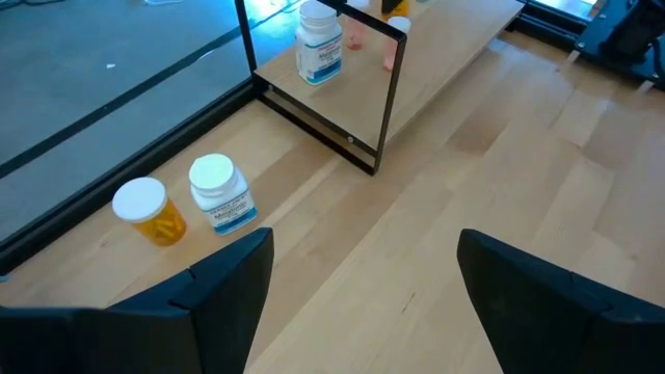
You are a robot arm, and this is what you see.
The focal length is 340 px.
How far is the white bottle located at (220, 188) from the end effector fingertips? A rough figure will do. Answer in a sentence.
From the fingertips, the distance to the white bottle located at (220, 188) comes to 22 centimeters.
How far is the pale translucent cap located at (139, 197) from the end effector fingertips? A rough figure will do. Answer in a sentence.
From the fingertips, the distance to the pale translucent cap located at (139, 197) comes to 26 centimeters.
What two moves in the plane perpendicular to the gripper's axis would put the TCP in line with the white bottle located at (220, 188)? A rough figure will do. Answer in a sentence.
The alignment correction needed for the white bottle located at (220, 188) in the end effector's frame is 11 centimeters left and 4 centimeters down.
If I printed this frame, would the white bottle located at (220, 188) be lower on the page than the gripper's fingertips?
No.
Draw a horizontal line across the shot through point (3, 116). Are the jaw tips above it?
No.
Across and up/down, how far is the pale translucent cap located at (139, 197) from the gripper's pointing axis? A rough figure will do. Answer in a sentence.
In gripper coordinates, pointing the fingers straight at the pale translucent cap located at (139, 197) calls for a shift of 19 centimeters left and 5 centimeters down.
